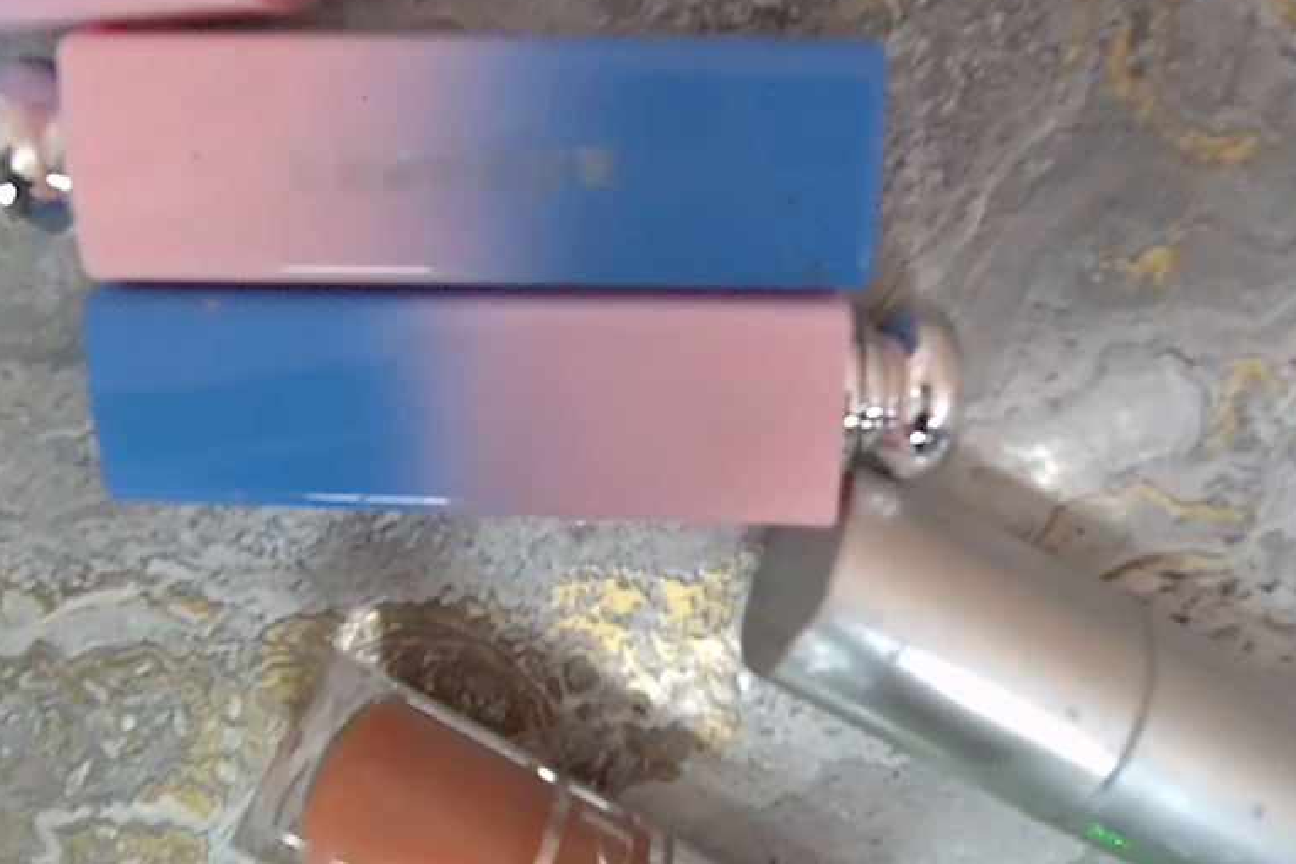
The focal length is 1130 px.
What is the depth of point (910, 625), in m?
0.10
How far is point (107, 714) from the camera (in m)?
0.14
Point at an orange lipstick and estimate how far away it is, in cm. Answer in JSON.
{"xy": [466, 844], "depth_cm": 11.8}
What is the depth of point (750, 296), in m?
0.10
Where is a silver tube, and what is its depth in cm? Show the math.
Location: (1150, 743)
Endpoints: (1079, 839), (1189, 628)
Apparent span = √((1189 - 1079)² + (839 - 628)²) = 238 px
Real span ≈ 2.2 cm
Distance = focal length × real span / apparent span = 1130 × 2.2 / 238 = 10.4 cm
